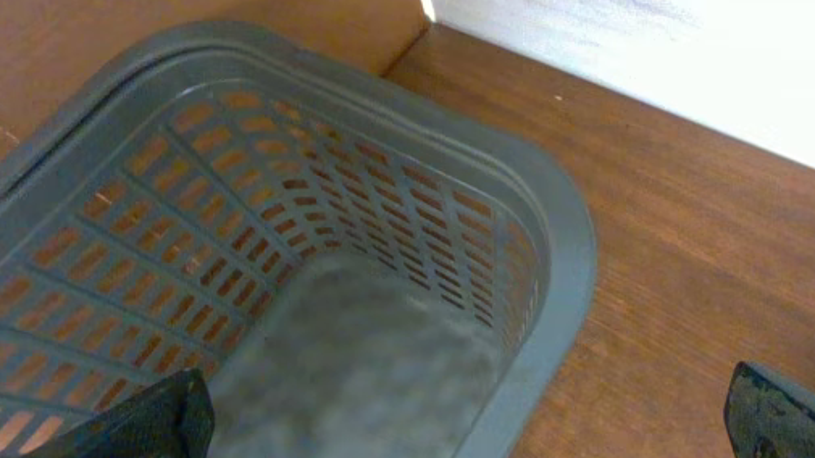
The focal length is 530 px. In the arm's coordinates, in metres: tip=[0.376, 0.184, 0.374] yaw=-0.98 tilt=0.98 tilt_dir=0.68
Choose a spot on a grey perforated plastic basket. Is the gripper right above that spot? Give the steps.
Grey perforated plastic basket: at (257, 223)
Going straight down, the gripper lands at: (505, 448)
Error right in the image ≈ -0.217 m
Error up in the image ≈ 0.189 m
Image right, in the arm's axes = (cos(yaw), sin(yaw)) = (cos(-0.98), sin(-0.98)) = (0.557, -0.830)
Image up, in the arm's axes = (-sin(yaw), cos(yaw)) = (0.830, 0.557)
Move = error right × image right + error up × image up = -0.217 × (0.557, -0.830) + 0.189 × (0.830, 0.557) = (0.036, 0.285) m
New position = tip + move = (0.376, 0.184) + (0.036, 0.285) = (0.412, 0.469) m
Distance to move = √(0.036² + 0.285²) = 0.287 m
Lined up (within 0.02 m)? 0.287 ≥ 0.02, so no
